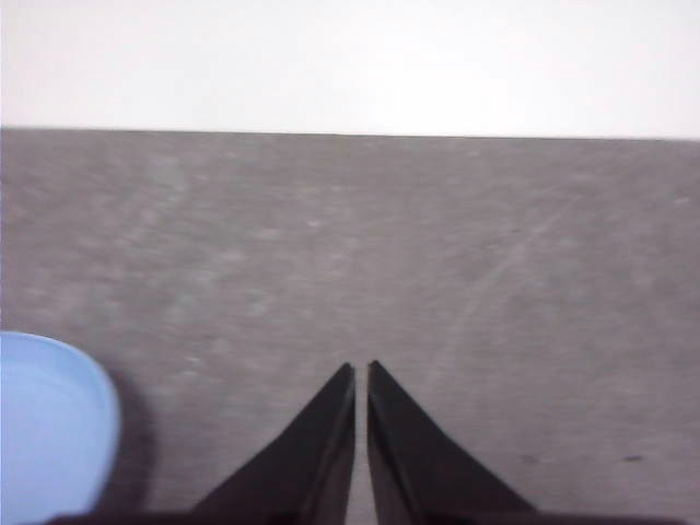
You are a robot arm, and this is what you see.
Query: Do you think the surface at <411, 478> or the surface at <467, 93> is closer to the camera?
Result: The surface at <411, 478>
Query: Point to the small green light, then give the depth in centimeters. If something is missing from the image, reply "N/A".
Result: N/A
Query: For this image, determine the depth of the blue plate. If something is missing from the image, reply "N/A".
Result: Approx. 26.2 centimeters
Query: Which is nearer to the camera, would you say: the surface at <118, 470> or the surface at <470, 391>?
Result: The surface at <118, 470>
